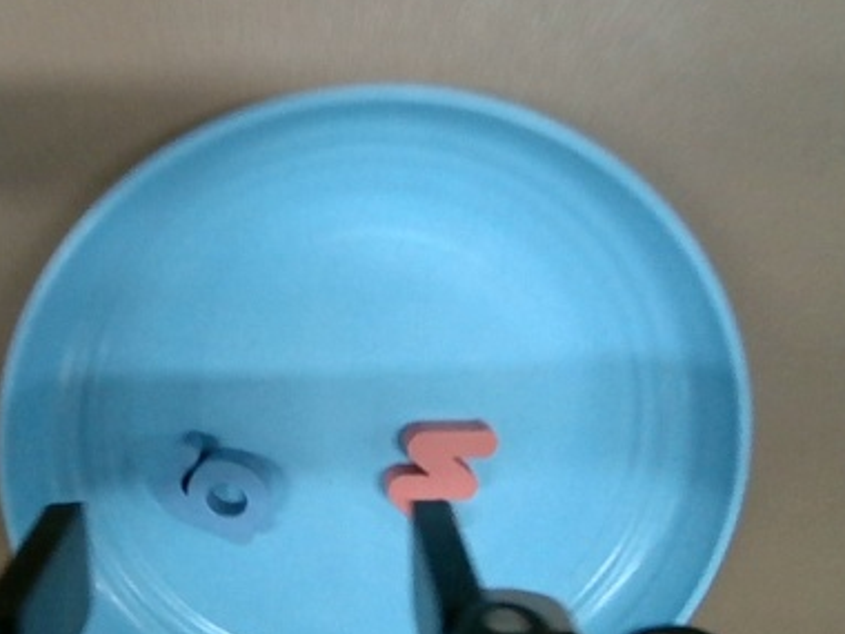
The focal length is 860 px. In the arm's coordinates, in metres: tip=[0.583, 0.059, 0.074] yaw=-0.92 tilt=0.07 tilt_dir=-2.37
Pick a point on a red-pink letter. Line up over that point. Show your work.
Red-pink letter: pixel (445, 463)
Where the gripper would land: (260, 389)
Error right in the picture: about 0.051 m
Error up in the picture: about -0.021 m
Picture right, in the arm's axes = (cos(yaw), sin(yaw)) = (cos(-0.92), sin(-0.92)) = (0.606, -0.796)
Picture up, in the arm's axes = (-sin(yaw), cos(yaw)) = (0.796, 0.606)
Move = error right * picture right + error up * picture up = 0.051 * (0.606, -0.796) + (-0.021) * (0.796, 0.606) = (0.014, -0.053) m
New position = tip + move = (0.583, 0.059) + (0.014, -0.053) = (0.597, 0.006) m
Distance to move = sqrt(0.014^2 + (-0.053)^2) = 0.055 m
Already lined up (within 0.02 m)? 0.055 >= 0.02, so no
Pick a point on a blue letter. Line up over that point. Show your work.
Blue letter: pixel (227, 488)
Where the gripper would land: (260, 389)
Error right in the picture: about -0.011 m
Error up in the picture: about -0.031 m
Picture right, in the arm's axes = (cos(yaw), sin(yaw)) = (cos(-0.92), sin(-0.92)) = (0.606, -0.796)
Picture up, in the arm's axes = (-sin(yaw), cos(yaw)) = (0.796, 0.606)
Move = error right * picture right + error up * picture up = -0.011 * (0.606, -0.796) + (-0.031) * (0.796, 0.606) = (-0.031, -0.010) m
New position = tip + move = (0.583, 0.059) + (-0.031, -0.010) = (0.552, 0.049) m
Distance to move = sqrt((-0.031)^2 + (-0.010)^2) = 0.033 m
Already lined up (within 0.02 m)? 0.033 >= 0.02, so no
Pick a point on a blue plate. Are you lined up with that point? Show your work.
Blue plate: pixel (368, 196)
Where the gripper would land: (260, 389)
Error right in the picture: about 0.028 m
Error up in the picture: about 0.054 m
Picture right, in the arm's axes = (cos(yaw), sin(yaw)) = (cos(-0.92), sin(-0.92)) = (0.606, -0.796)
Picture up, in the arm's axes = (-sin(yaw), cos(yaw)) = (0.796, 0.606)
Move = error right * picture right + error up * picture up = 0.028 * (0.606, -0.796) + 0.054 * (0.796, 0.606) = (0.060, 0.010) m
New position = tip + move = (0.583, 0.059) + (0.060, 0.010) = (0.643, 0.069) m
Distance to move = sqrt(0.060^2 + 0.010^2) = 0.061 m
Lined up (within 0.02 m)? 0.061 >= 0.02, so no
